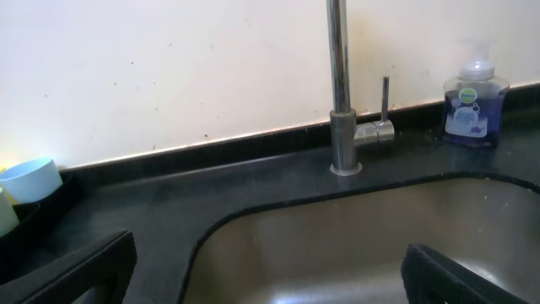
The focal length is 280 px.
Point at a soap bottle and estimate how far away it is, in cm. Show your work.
Position in the image: (475, 89)
Endpoints: (466, 144), (480, 60)
Apparent span = sqrt((480 - 466)^2 + (144 - 60)^2) = 85 px
True span ≈ 12.7 cm
Distance from the camera = focal length * true span / apparent span = 280 * 12.7 / 85 = 41.8 cm
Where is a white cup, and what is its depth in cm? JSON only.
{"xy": [30, 180], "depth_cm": 42.9}
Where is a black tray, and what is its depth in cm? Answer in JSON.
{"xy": [40, 214], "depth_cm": 41.9}
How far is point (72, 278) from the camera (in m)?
0.068
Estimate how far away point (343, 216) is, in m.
0.399
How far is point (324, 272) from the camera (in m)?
0.432
